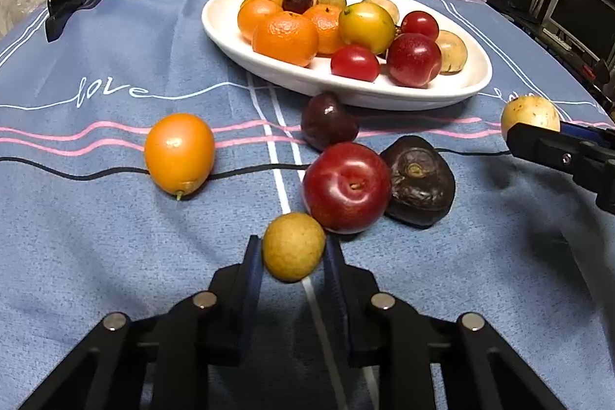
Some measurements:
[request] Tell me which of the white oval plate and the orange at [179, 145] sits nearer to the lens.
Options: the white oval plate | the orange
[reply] the orange
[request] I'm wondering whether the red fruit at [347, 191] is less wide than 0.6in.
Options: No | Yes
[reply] No
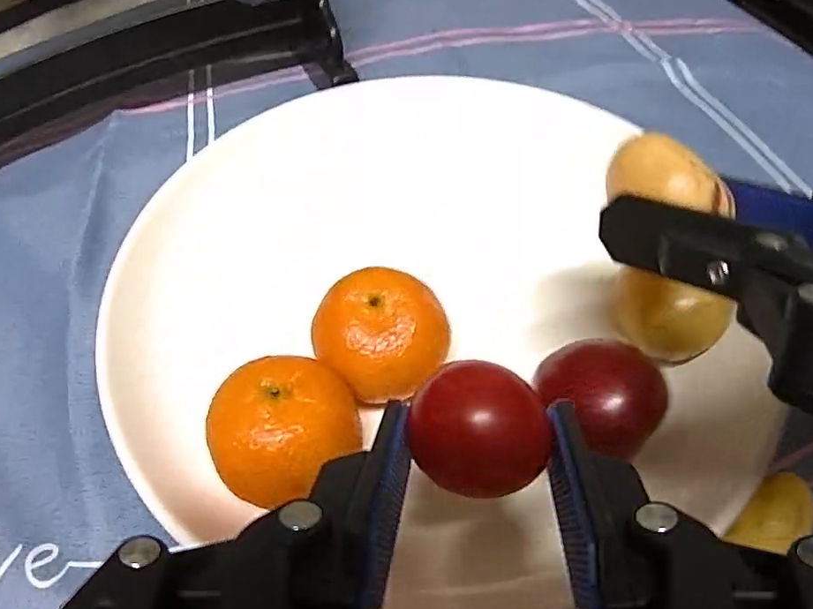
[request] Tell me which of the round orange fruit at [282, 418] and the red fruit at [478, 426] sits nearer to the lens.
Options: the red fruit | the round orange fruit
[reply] the red fruit
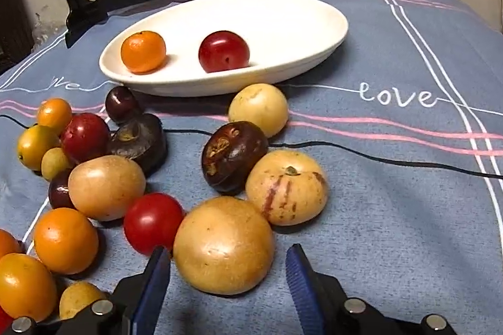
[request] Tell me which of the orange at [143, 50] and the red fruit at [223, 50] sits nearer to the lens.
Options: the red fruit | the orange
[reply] the red fruit
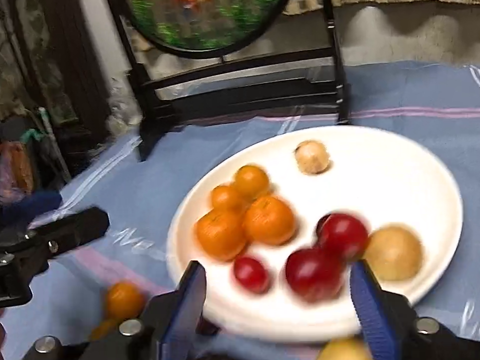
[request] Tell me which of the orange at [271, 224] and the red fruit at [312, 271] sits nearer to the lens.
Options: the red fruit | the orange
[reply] the red fruit
